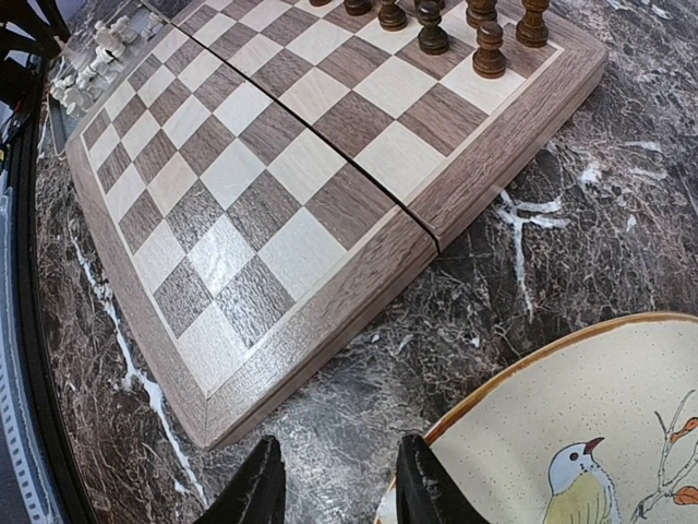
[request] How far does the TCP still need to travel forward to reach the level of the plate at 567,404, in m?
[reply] 0.023
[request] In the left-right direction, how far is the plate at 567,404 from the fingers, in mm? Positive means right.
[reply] 89
